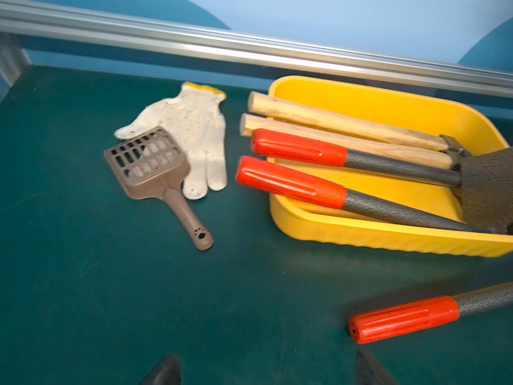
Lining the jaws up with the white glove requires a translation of 11.6 cm left and 2.9 cm up.
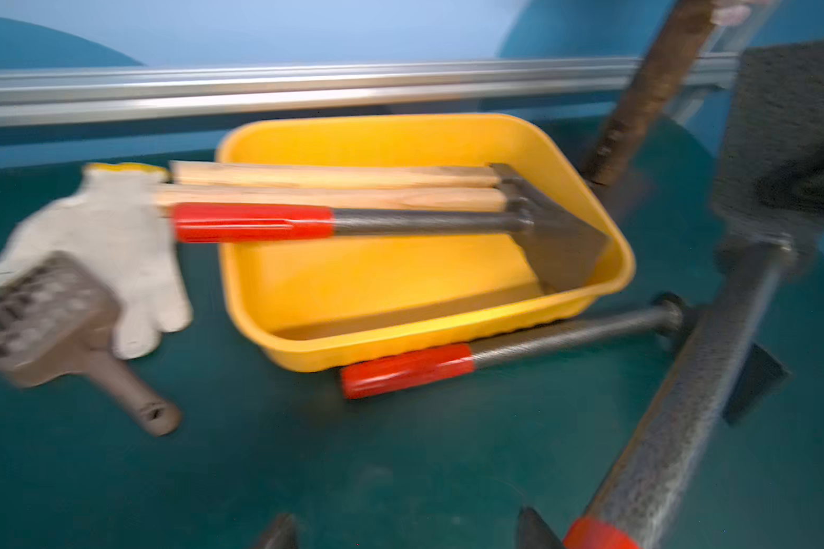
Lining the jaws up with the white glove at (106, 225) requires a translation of 27.7 cm left and 1.2 cm up.
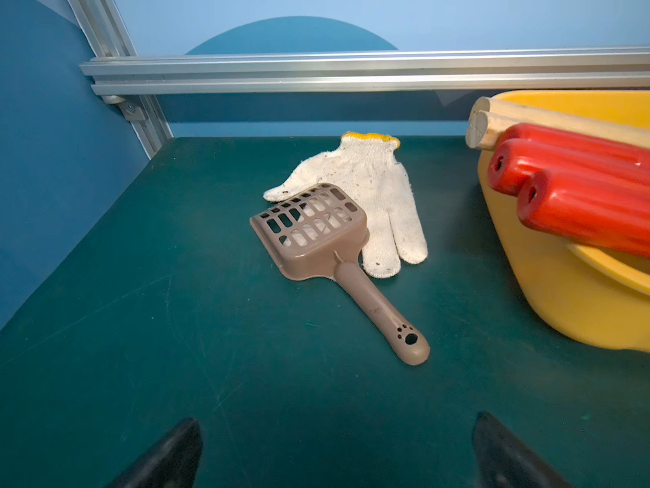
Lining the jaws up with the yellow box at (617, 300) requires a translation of 13.8 cm right and 1.4 cm up.
